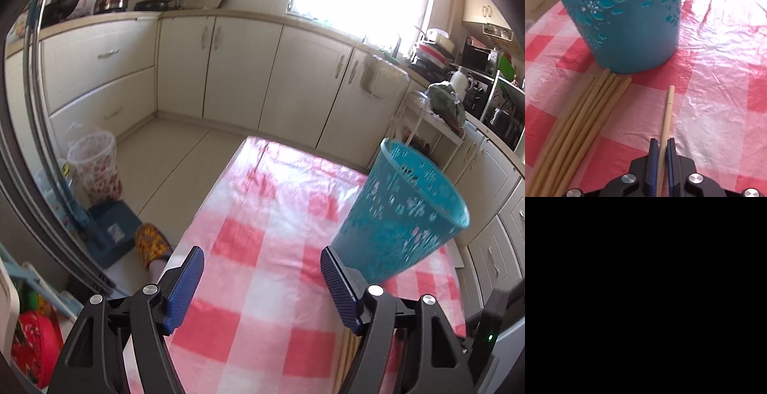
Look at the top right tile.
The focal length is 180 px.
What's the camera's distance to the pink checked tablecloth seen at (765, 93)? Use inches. Roughly 5.3 in.
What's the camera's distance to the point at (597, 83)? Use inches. Roughly 6.8 in.
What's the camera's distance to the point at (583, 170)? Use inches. Roughly 5.0 in.
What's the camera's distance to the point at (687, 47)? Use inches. Roughly 7.2 in.
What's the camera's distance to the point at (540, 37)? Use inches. Roughly 10.0 in.
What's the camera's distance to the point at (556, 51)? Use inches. Roughly 8.7 in.
